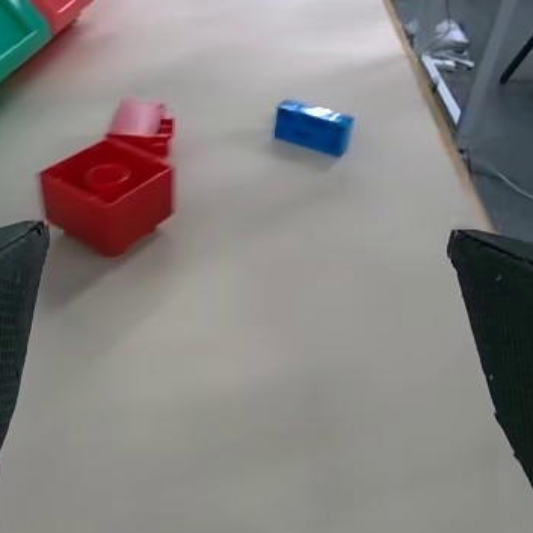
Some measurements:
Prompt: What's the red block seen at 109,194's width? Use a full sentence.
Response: The real-world width of the red block seen at 109,194 is close to 3.9 cm.

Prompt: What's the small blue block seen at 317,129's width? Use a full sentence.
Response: The real-world width of the small blue block seen at 317,129 is close to 1.7 cm.

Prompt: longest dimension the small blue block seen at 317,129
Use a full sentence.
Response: Measured along its longest side, the small blue block seen at 317,129 is about 3.3 cm.

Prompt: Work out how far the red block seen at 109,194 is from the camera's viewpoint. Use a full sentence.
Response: Along the camera's viewing axis, the red block seen at 109,194 is 19.5 cm out.

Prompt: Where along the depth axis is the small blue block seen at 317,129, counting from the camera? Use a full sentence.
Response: The camera's distance to the small blue block seen at 317,129 comes out to 25.6 cm.

